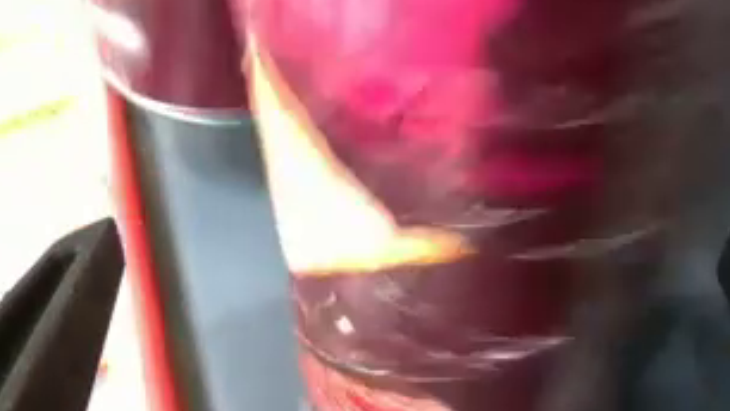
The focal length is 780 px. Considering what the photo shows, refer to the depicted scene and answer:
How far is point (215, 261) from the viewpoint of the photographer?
0.213 m

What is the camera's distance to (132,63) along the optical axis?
0.601ft

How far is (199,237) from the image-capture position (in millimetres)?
219

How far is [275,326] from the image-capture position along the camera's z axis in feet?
0.660

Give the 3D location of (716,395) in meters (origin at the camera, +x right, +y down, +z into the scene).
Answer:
(0.083, 0.045, 0.180)

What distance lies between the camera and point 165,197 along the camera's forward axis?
0.230 m

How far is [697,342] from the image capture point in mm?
189

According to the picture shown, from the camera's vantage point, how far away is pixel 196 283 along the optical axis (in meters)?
0.209

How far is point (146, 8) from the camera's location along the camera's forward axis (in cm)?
17.1

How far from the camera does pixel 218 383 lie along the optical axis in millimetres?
190

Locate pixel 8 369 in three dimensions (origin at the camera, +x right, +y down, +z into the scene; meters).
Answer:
(-0.043, 0.020, 0.092)

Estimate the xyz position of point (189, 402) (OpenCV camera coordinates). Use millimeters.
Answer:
(-43, 48, 187)
